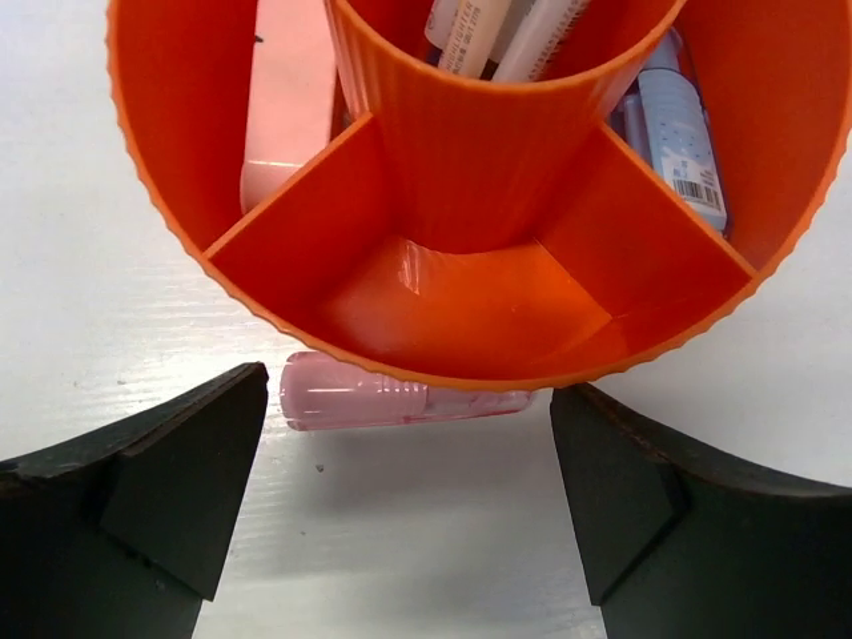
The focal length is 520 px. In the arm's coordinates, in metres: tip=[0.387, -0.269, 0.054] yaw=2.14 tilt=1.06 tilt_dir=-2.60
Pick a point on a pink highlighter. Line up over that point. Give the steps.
Pink highlighter: at (329, 393)
Where the gripper would land: (404, 382)
Error right in the picture ≈ -0.025 m
Error up in the picture ≈ -0.002 m
Picture right, in the arm's axes = (cos(yaw), sin(yaw)) = (cos(2.14), sin(2.14)) = (-0.539, 0.842)
Picture up, in the arm's axes = (-sin(yaw), cos(yaw)) = (-0.842, -0.539)
Move = error right × picture right + error up × picture up = -0.025 × (-0.539, 0.842) + (-0.002) × (-0.842, -0.539) = (0.015, -0.020) m
Goal = tip + move = (0.387, -0.269) + (0.015, -0.020) = (0.402, -0.289) m
Distance to move = √(0.015² + (-0.020)²) = 0.025 m
Lined up before the move (within 0.02 m)? 0.025 ≥ 0.02, so no
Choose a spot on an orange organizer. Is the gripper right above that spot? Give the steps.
Orange organizer: at (477, 238)
Where the gripper would land: (404, 382)
Error right in the picture ≈ 0.020 m
Error up in the picture ≈ 0.043 m
Picture right, in the arm's axes = (cos(yaw), sin(yaw)) = (cos(2.14), sin(2.14)) = (-0.539, 0.842)
Picture up, in the arm's axes = (-sin(yaw), cos(yaw)) = (-0.842, -0.539)
Move = error right × picture right + error up × picture up = 0.020 × (-0.539, 0.842) + 0.043 × (-0.842, -0.539) = (-0.047, -0.006) m
Goal = tip + move = (0.387, -0.269) + (-0.047, -0.006) = (0.340, -0.275) m
Distance to move = √((-0.047)² + (-0.006)²) = 0.047 m
Lined up (within 0.02 m)? 0.047 ≥ 0.02, so no
